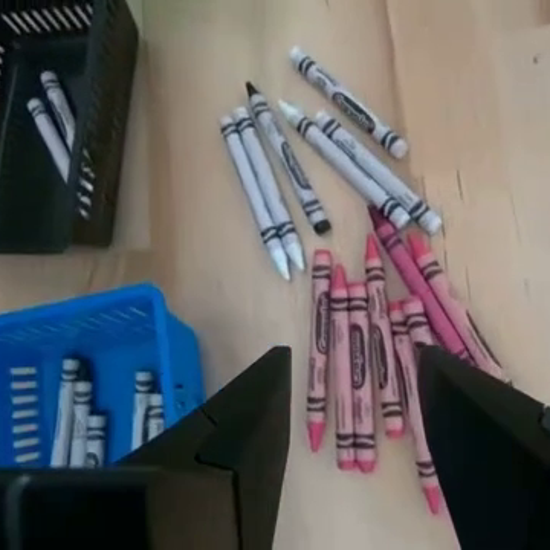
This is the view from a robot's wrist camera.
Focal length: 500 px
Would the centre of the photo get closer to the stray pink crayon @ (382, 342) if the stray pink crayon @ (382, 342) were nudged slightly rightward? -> no
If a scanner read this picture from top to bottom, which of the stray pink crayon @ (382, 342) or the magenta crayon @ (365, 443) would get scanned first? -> the stray pink crayon
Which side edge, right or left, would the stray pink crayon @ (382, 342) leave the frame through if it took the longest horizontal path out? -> left
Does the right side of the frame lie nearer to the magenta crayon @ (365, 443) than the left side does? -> yes
